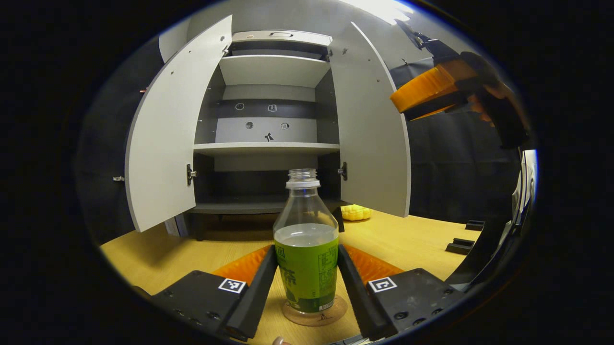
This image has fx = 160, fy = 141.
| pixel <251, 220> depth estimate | 0.685 meters |
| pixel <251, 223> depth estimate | 0.648 meters |
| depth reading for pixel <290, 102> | 0.739 meters |
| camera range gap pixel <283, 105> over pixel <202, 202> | 0.280 meters |
